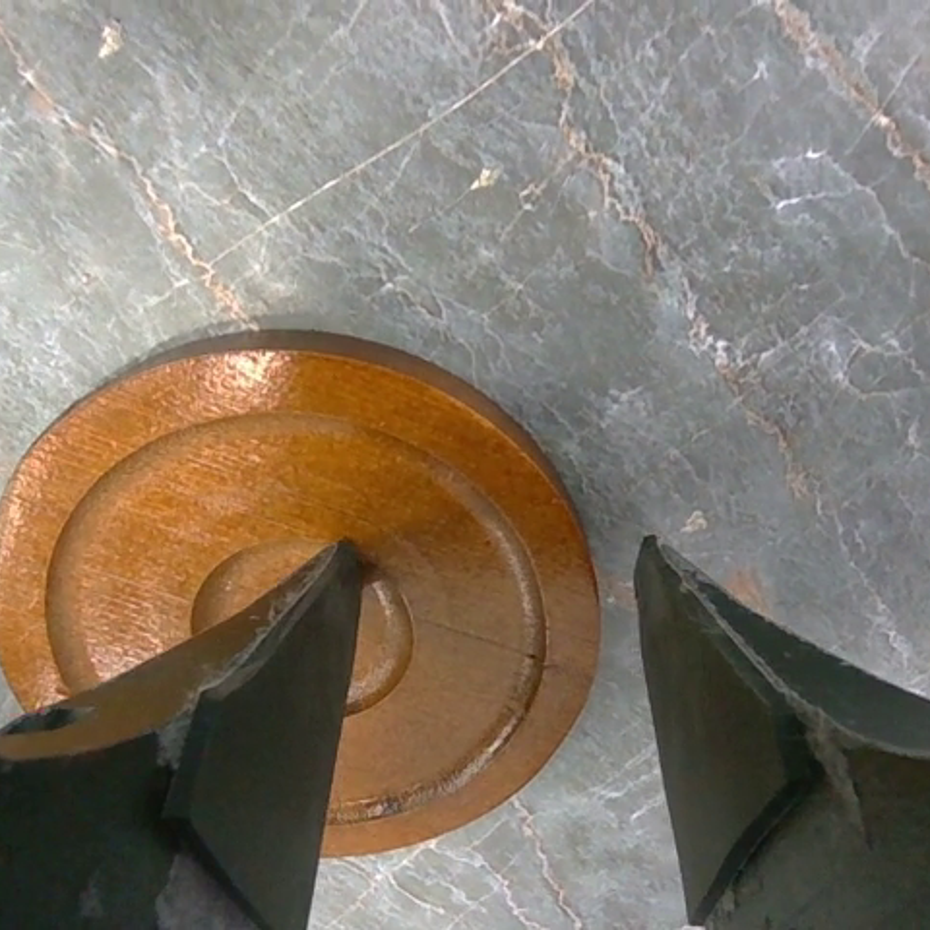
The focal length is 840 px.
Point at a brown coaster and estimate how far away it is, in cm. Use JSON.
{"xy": [278, 444], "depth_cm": 14.1}
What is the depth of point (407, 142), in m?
0.13
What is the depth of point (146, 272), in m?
0.14
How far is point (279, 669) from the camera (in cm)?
9.7
